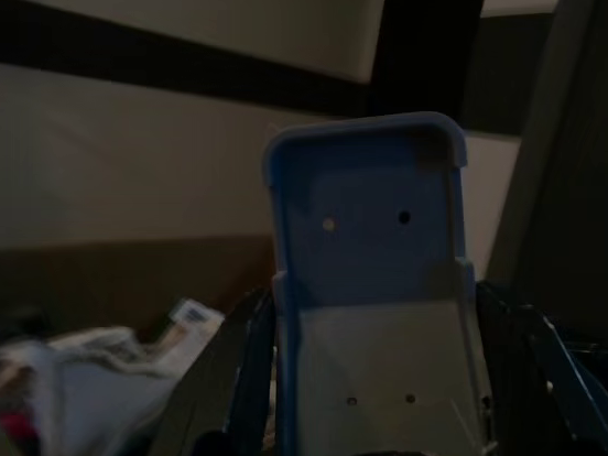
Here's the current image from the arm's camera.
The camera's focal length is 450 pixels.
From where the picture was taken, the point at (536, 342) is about 7.6 centimetres away.
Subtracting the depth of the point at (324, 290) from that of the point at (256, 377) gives -2.3 centimetres.
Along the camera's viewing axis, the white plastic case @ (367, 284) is 10.9 centimetres out.
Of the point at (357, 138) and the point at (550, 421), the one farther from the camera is the point at (357, 138).
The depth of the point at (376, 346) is 10.5 centimetres.
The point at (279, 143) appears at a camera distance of 10.9 centimetres.
